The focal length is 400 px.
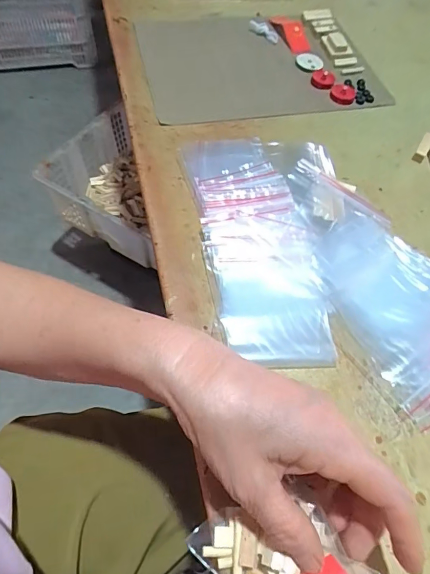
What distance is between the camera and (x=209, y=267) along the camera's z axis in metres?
0.34

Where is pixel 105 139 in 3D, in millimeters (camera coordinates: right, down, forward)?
(-305, -412, 1118)

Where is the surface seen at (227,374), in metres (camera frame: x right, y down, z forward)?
(0.007, 0.046, 0.211)

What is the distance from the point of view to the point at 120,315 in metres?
0.25

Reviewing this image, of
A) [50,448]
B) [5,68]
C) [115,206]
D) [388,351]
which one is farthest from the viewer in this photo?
[5,68]

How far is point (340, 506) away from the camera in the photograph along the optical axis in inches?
9.20

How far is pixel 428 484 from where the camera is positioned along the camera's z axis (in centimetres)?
26.9

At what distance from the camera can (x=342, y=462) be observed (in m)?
0.19

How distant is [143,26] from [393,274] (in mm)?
523

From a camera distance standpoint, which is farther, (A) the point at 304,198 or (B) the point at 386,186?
(B) the point at 386,186

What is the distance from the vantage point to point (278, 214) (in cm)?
36.8

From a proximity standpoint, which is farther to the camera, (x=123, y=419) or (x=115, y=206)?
(x=115, y=206)

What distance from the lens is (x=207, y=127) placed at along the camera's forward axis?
0.45 metres

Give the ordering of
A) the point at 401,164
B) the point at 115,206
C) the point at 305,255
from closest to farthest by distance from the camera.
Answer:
the point at 305,255, the point at 401,164, the point at 115,206

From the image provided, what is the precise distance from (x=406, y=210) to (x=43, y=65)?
7.095 ft

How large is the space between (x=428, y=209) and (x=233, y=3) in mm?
488

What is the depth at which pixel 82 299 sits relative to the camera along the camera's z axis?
10.61 inches

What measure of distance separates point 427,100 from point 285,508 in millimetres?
501

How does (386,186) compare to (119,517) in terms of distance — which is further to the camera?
(386,186)

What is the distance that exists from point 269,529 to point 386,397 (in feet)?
0.47

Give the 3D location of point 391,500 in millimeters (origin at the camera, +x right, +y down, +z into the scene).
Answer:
(85, 103, 194)

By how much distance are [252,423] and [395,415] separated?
0.15m

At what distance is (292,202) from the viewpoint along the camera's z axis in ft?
1.23
